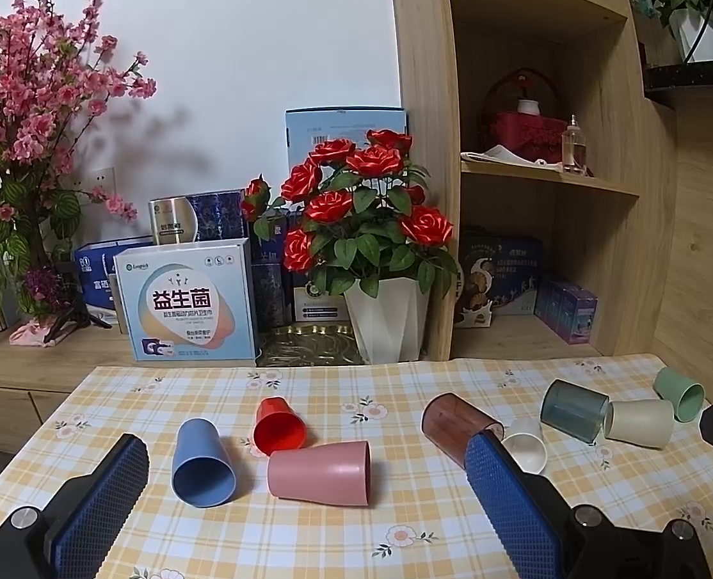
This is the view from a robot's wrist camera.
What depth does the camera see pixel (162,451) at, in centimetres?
roughly 45.0 centimetres

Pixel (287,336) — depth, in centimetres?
roughly 87.0 centimetres

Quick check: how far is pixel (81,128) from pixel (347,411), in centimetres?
roughly 102.0 centimetres

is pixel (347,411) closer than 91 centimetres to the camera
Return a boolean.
true

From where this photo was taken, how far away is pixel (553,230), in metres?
roughly 0.986 metres

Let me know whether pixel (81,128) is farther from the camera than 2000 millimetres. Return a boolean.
false

